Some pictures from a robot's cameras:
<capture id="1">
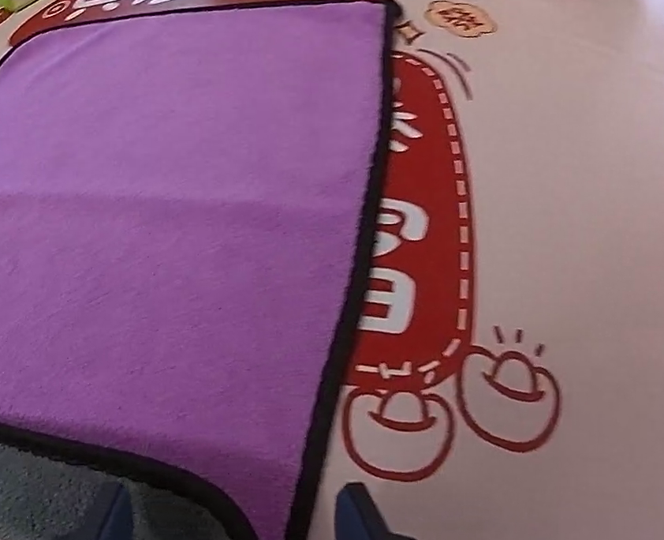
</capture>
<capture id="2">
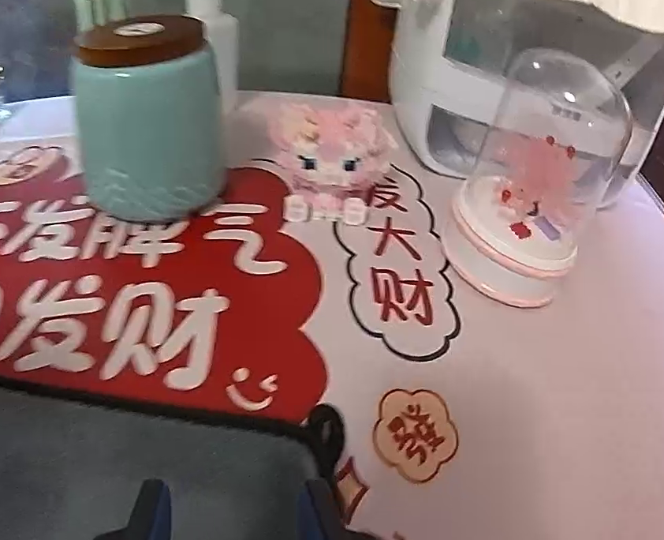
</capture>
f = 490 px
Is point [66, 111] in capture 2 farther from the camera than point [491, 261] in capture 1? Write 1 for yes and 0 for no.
1
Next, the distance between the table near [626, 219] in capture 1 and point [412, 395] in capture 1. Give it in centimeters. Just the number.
15.2
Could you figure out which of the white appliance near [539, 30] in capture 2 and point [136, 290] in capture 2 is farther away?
white appliance near [539, 30] in capture 2
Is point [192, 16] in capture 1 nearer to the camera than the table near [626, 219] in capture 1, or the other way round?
table near [626, 219] in capture 1
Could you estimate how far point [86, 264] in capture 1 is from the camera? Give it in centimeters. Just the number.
19.0
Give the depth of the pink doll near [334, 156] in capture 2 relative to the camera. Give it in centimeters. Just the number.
33.6
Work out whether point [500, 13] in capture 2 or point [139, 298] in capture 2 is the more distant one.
point [500, 13] in capture 2
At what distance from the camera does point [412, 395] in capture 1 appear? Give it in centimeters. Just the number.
16.6
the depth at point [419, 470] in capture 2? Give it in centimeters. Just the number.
23.7
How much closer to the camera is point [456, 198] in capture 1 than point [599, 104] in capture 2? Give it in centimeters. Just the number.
4.9
